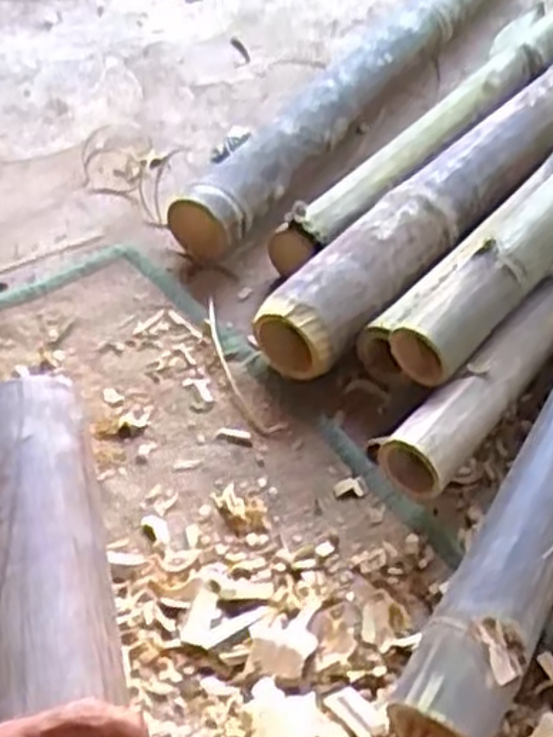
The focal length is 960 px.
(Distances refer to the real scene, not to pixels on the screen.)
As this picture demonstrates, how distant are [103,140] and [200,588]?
1.452 ft

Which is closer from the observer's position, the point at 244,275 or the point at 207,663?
the point at 207,663

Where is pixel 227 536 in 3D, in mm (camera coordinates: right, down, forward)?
(-31, 106, 609)

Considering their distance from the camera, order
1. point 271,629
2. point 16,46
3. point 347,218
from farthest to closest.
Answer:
point 16,46, point 347,218, point 271,629

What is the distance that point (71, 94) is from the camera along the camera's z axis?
92.8 cm

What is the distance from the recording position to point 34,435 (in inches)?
22.20

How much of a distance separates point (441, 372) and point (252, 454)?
0.454 feet

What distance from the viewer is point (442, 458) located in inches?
22.72

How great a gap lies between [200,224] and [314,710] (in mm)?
391

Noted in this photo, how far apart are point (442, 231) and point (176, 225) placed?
21.1 cm

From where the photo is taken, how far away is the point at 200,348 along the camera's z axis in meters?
0.714

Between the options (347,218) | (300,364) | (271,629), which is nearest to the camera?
(271,629)

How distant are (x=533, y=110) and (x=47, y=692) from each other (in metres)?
0.636

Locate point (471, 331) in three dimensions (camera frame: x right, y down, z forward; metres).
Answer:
(0.129, -0.025, 0.629)

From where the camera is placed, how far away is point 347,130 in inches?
34.34

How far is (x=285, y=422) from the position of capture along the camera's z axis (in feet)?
2.199

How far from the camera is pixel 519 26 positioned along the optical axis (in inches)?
40.49

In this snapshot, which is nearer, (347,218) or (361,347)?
(361,347)

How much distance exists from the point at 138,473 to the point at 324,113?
0.379 meters

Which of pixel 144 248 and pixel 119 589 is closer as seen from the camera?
pixel 119 589

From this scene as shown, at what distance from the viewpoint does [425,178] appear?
0.769 metres

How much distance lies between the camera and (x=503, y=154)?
796 millimetres

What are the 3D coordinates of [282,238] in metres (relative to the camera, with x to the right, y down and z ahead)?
(0.005, -0.101, 0.748)
